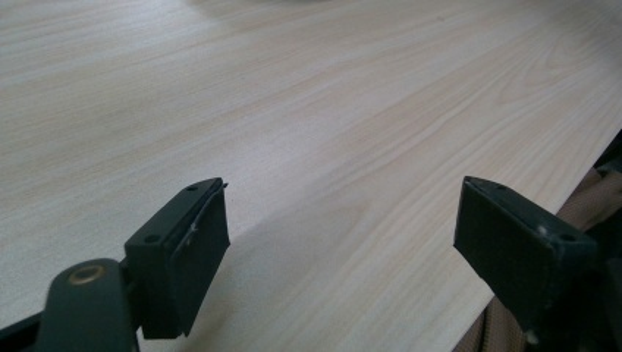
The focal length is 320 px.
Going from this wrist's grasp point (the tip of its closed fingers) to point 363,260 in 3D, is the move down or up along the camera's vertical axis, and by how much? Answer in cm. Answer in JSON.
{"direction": "down", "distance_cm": 3.0}

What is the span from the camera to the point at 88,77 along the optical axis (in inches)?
5.70

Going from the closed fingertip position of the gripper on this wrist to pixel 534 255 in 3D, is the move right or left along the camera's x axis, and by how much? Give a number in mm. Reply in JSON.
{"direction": "right", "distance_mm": 38}

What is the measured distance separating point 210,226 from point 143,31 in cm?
13.4

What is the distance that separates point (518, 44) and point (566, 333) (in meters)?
0.269

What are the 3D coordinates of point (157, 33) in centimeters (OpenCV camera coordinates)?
(-8.1, -7.6, 16.7)

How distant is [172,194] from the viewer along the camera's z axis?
132 millimetres

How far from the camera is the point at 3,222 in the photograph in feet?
0.367

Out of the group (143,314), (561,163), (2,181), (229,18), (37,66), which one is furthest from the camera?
(561,163)

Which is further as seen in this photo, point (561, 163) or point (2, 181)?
point (561, 163)

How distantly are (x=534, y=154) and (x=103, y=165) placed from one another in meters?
0.242

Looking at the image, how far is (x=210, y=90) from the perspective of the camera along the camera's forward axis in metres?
0.160

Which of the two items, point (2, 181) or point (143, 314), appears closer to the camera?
point (143, 314)

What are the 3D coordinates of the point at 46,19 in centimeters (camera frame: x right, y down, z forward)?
(-12.7, -7.5, 15.2)

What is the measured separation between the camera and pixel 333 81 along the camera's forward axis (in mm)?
186

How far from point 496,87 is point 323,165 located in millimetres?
156

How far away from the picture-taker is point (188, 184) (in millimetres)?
136

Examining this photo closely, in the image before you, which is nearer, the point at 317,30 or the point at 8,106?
the point at 8,106

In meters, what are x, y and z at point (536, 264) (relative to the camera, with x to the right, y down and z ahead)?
(0.048, 0.019, 0.067)

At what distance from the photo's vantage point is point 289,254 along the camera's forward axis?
134 millimetres

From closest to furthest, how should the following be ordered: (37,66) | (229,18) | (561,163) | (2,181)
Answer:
(2,181) < (37,66) < (229,18) < (561,163)

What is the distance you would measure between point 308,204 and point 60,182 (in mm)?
99

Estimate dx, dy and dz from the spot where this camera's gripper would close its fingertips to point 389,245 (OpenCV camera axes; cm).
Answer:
(2.7, 2.5, 3.5)

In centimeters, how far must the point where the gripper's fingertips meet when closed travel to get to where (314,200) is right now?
3.6

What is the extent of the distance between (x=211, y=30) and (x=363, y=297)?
0.160 meters

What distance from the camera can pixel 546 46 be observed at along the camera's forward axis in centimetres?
27.4

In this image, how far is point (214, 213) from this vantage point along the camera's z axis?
0.087 meters
